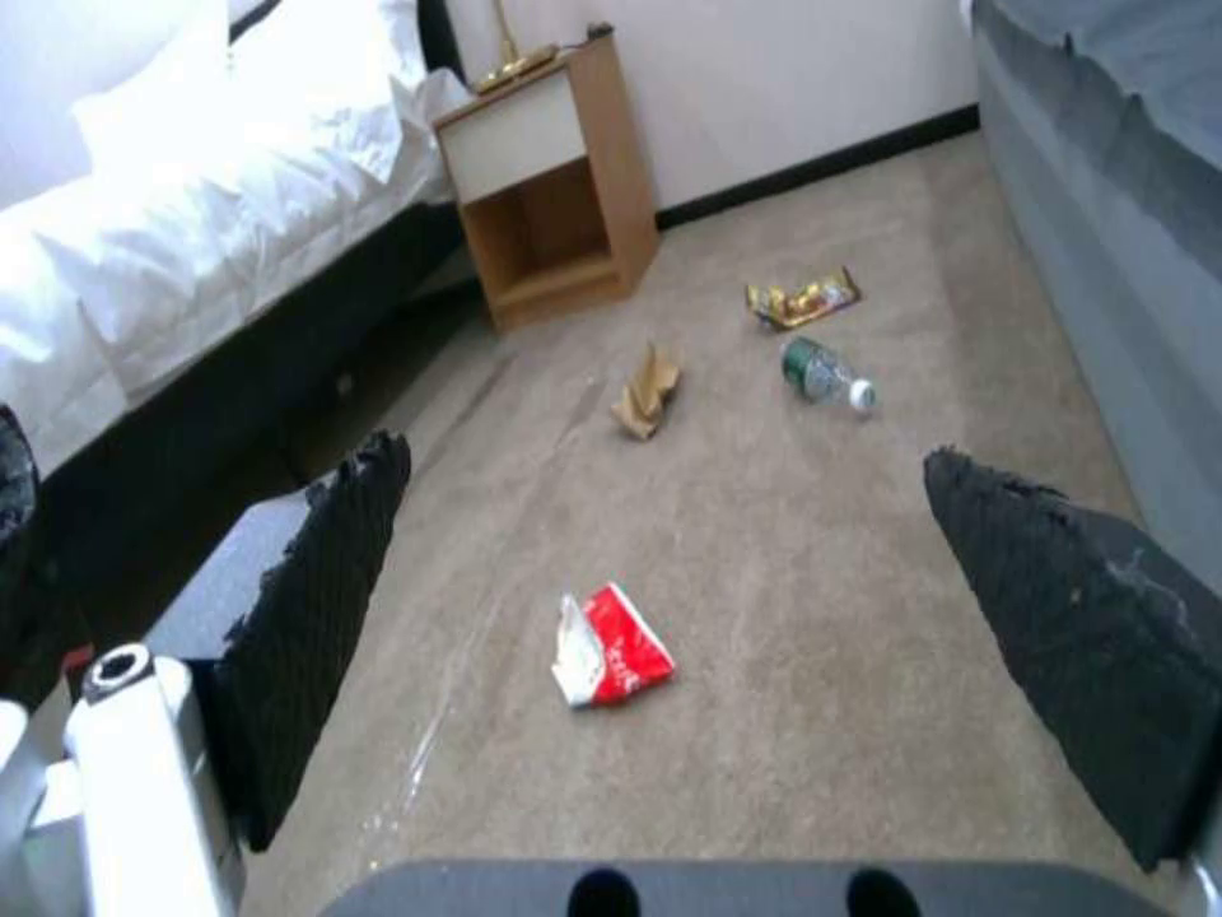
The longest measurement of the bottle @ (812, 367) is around 15.0 centimeters.
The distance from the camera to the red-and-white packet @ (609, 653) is 68.3 centimeters.
